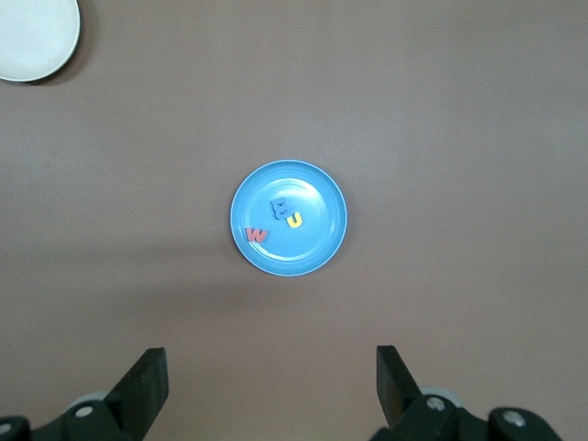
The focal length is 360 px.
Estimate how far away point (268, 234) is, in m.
0.621
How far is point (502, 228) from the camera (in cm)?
64.4
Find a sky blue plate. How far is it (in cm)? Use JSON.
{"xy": [317, 242], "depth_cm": 62.5}
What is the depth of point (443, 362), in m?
0.662
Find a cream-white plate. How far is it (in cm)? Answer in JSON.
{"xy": [28, 41], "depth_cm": 57.4}
